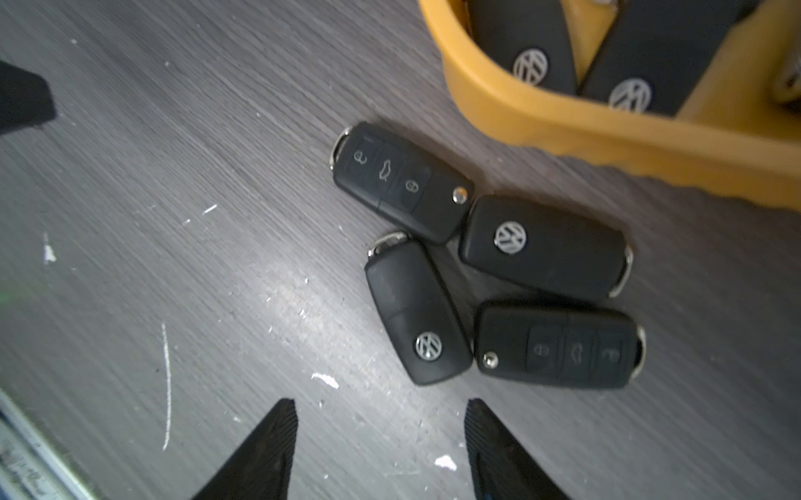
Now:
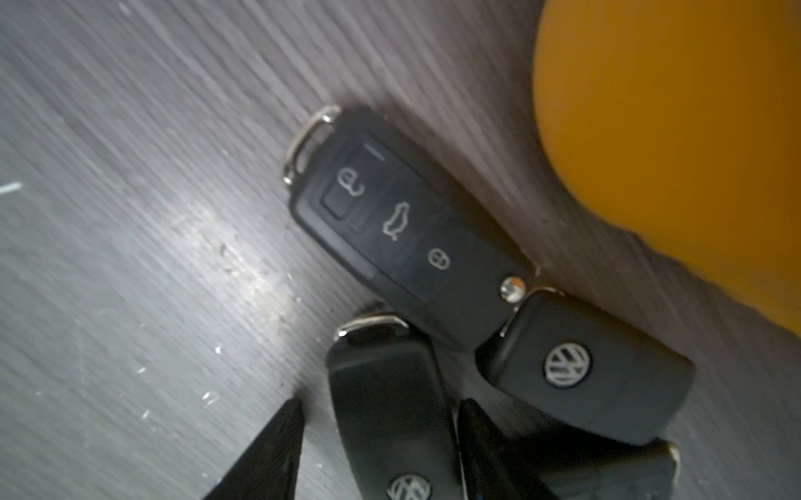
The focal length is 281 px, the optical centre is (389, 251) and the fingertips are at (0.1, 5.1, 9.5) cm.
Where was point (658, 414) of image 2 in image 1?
[601, 273]
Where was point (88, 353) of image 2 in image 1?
[242, 292]
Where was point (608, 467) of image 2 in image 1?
[576, 315]
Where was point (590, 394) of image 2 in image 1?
[533, 257]
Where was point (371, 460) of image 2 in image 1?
[399, 327]
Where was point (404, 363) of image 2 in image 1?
[407, 257]
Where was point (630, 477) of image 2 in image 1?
[594, 327]
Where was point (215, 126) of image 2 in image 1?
[297, 155]
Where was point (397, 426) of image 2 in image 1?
[412, 301]
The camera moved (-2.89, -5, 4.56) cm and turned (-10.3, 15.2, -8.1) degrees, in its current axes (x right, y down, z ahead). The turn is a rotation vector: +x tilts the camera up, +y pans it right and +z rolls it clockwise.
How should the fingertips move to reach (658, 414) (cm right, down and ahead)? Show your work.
Match in image 1: (601, 273)
Lens distortion: small
Corrected for the turn = (601, 273) rotated by (10.3, -15.2, 8.1) degrees = (500, 243)
Parallax in y = 243 - 414 = -171 px
Pixels from centre = 243 - 251 = -8 px
Depth = (focal length * move down - pixels from centre * move ahead) / parallax = (281 * (-5) - (-8) * 4.56) / (-171) = (-1405 - (-36.48)) / (-171) = -1368.52 / (-171) = 8.0 cm
Right of the camera ≈ 7.7 cm
Down from the camera ≈ 4.3 cm
Offset = (right, down, depth) - fingertips = (7.7, 4.3, 8.0) - (0.1, 5.1, 9.5) = (7.6, -0.8, -1.5) cm
Between the fingers? no
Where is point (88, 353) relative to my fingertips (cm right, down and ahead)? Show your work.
Match in image 1: (242, 292)
Lens distortion: small
Corrected for the turn = (242, 292) rotated by (10.3, -15.2, 8.1) degrees = (128, 213)
Parallax in y = 213 - 353 = -140 px
Pixels from centre = 213 - 251 = -38 px
Depth = (focal length * move down - pixels from centre * move ahead) / parallax = (281 * (-5) - (-38) * 4.56) / (-140) = (-1405 - (-173.28)) / (-140) = -1231.72 / (-140) = 8.8 cm
Right of the camera ≈ -9.5 cm
Down from the camera ≈ 3.0 cm
Offset = (right, down, depth) - fingertips = (-9.5, 3.0, 8.8) - (0.1, 5.1, 9.5) = (-9.6, -2.1, -0.7) cm
Between the fingers? no
